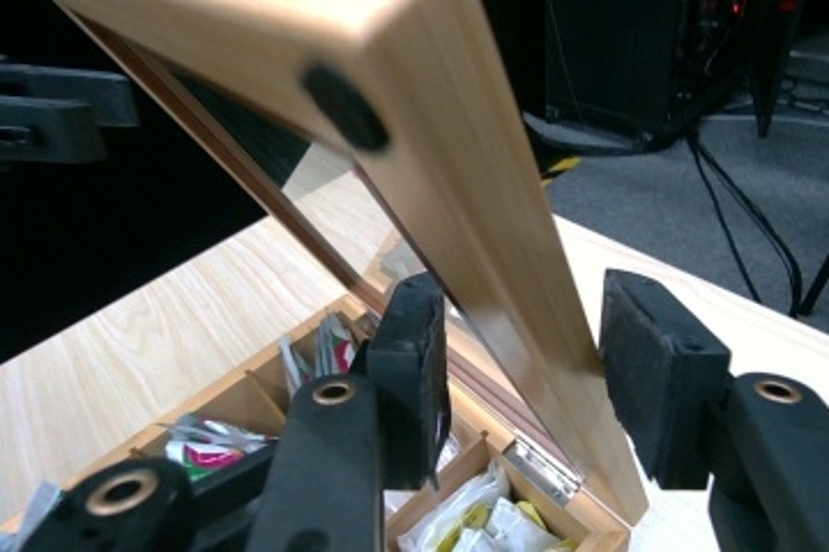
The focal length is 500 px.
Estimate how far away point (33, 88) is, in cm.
22.9
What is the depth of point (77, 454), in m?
0.368
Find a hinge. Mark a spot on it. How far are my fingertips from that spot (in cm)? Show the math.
Where the fingertips would meet: at (520, 304), depth: about 11.2 cm
Hinge: at (533, 463), depth: about 24.1 cm
Ahead = object depth - fingertip depth = 24.1 - 11.2 = 12.9 cm
Right of the fingertips: about 1.7 cm
Down from the fingertips: about 8.5 cm
Total distance = sqrt(ahead^2 + right^2 + down^2) = sqrt(12.9^2 + 1.7^2 + 8.5^2) = 15.5 cm
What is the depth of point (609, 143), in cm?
172.7
